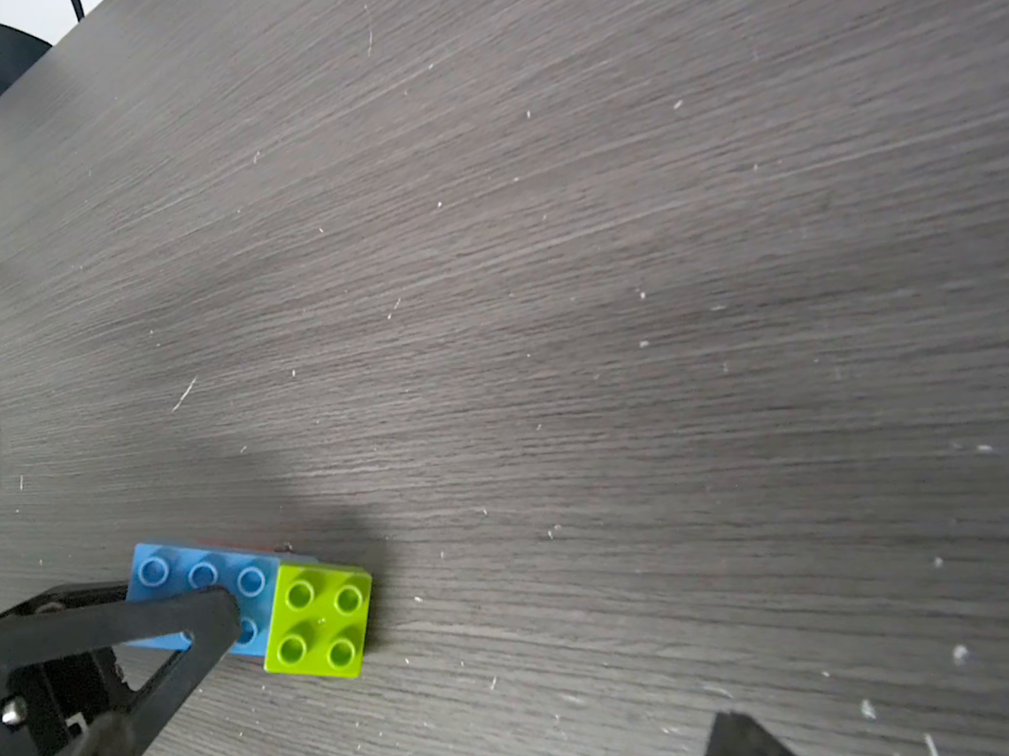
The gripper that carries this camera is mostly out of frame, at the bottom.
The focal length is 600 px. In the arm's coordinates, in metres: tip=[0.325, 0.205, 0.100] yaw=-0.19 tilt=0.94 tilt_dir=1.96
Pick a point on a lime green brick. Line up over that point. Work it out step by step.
Lime green brick: pixel (319, 622)
Where the gripper would land: (637, 681)
Offset right in the picture ≈ -0.096 m
Offset up in the picture ≈ 0.012 m
Picture right, in the arm's axes = (cos(yaw), sin(yaw)) = (cos(-0.19), sin(-0.19)) = (0.982, -0.189)
Picture up, in the arm's axes = (-sin(yaw), cos(yaw)) = (0.189, 0.982)
Move = offset right * picture right + offset up * picture up = -0.096 * (0.982, -0.189) + 0.012 * (0.189, 0.982) = (-0.092, 0.030) m
Goal = tip + move = (0.325, 0.205) + (-0.092, 0.030) = (0.233, 0.235) m
Length of the move = sqrt((-0.092)^2 + 0.030^2) = 0.097 m
Already lined up (within 0.02 m)? 0.097 >= 0.02, so no
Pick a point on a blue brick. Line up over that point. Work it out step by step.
Blue brick: pixel (199, 578)
Where the gripper would land: (637, 681)
Offset right in the picture ≈ -0.129 m
Offset up in the picture ≈ 0.025 m
Picture right, in the arm's axes = (cos(yaw), sin(yaw)) = (cos(-0.19), sin(-0.19)) = (0.982, -0.189)
Picture up, in the arm's axes = (-sin(yaw), cos(yaw)) = (0.189, 0.982)
Move = offset right * picture right + offset up * picture up = -0.129 * (0.982, -0.189) + 0.025 * (0.189, 0.982) = (-0.122, 0.049) m
Goal = tip + move = (0.325, 0.205) + (-0.122, 0.049) = (0.203, 0.254) m
Length of the move = sqrt((-0.122)^2 + 0.049^2) = 0.131 m
Already lined up (within 0.02 m)? 0.131 >= 0.02, so no
